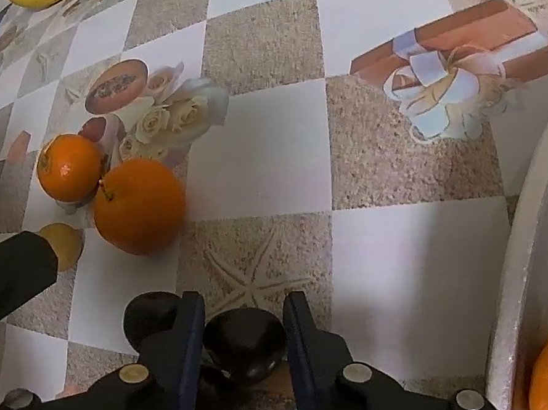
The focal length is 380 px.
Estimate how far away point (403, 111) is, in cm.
13.7
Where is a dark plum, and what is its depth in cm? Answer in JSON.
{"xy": [245, 343], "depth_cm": 11.6}
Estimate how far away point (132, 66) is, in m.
0.222
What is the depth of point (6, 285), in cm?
8.6
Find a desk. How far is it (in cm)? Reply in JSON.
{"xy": [272, 177], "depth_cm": 15.4}
